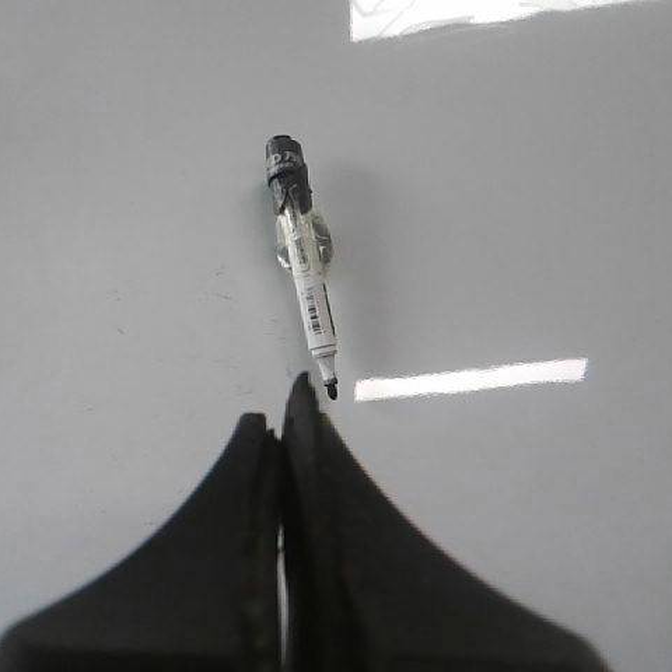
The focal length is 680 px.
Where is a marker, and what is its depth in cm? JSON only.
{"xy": [303, 231], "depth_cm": 34.3}
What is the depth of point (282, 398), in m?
0.356
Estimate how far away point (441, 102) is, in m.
0.385
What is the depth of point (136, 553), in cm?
7.6
